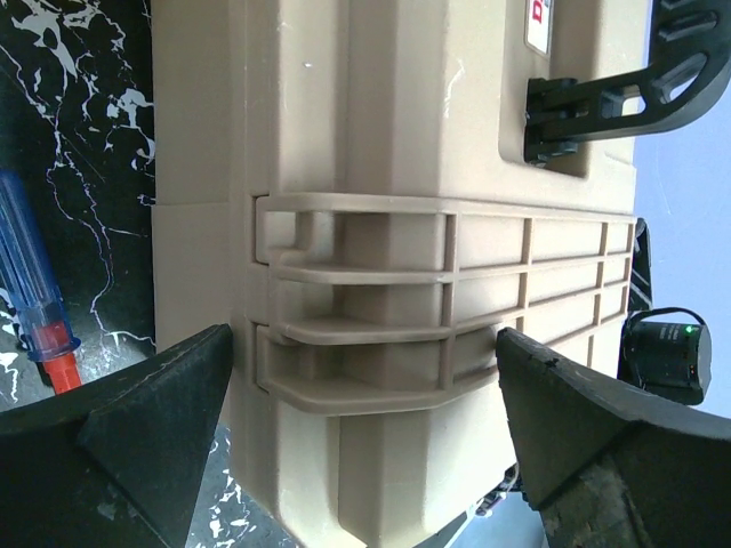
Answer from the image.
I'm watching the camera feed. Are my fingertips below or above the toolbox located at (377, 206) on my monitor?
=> below
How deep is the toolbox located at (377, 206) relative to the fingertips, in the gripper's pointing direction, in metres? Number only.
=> 0.012
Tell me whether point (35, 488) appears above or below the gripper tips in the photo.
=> below
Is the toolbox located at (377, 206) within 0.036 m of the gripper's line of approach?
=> no
